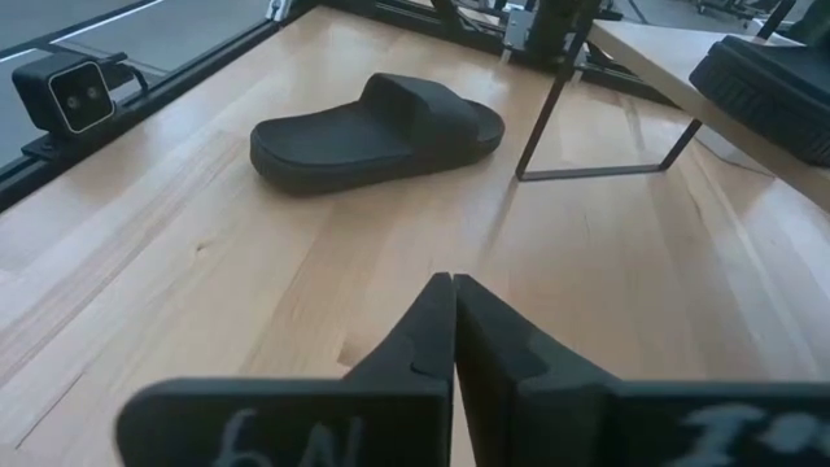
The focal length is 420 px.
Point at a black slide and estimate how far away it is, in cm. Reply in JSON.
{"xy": [413, 131], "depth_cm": 35.1}
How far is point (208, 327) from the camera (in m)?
0.23
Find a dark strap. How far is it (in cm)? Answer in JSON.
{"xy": [413, 104], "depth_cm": 34.6}
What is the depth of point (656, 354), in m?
0.28
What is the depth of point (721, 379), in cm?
27.8
